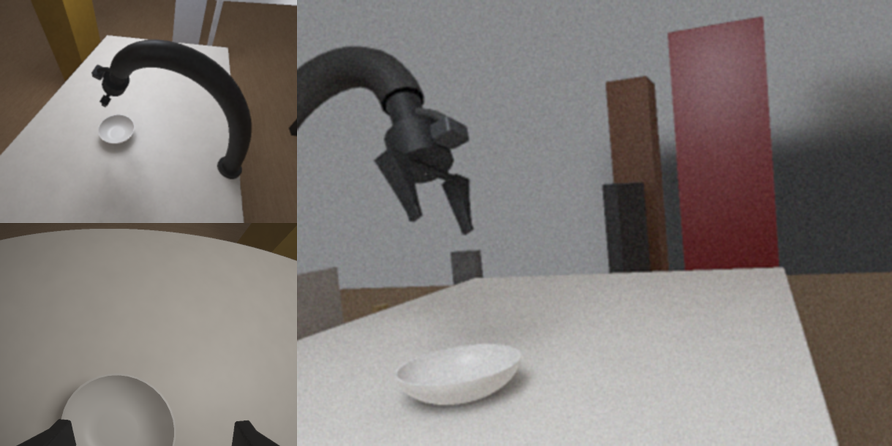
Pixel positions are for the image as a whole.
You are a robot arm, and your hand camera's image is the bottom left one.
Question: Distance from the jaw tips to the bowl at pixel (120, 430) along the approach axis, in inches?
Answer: 7.2

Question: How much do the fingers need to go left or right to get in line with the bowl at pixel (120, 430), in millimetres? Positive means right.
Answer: -66

